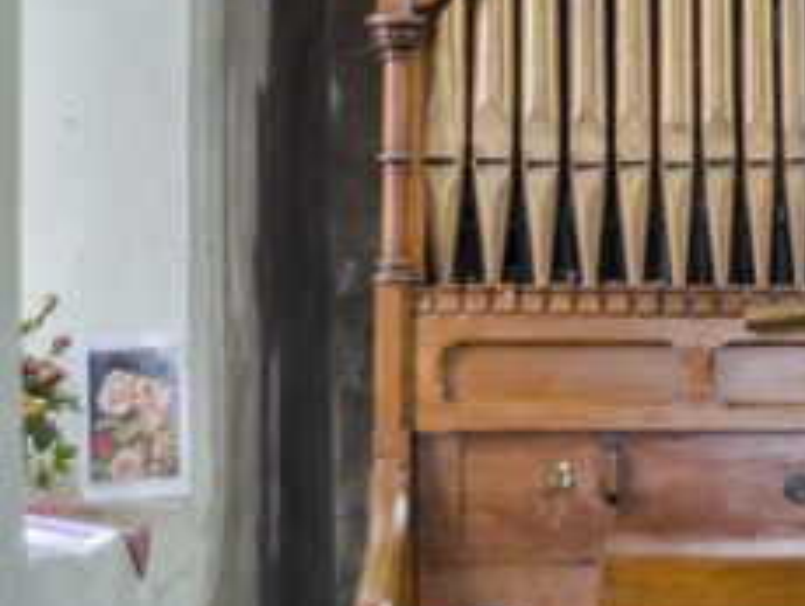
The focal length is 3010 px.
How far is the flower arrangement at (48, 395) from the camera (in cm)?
579.3
